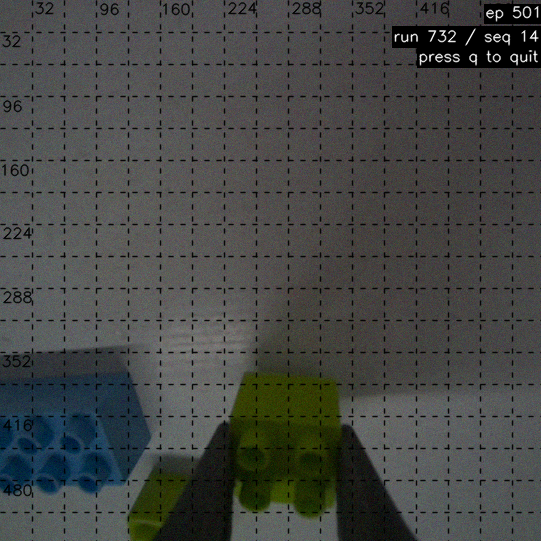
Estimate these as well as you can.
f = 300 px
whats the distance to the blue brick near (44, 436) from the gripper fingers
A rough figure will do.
about 8 centimeters
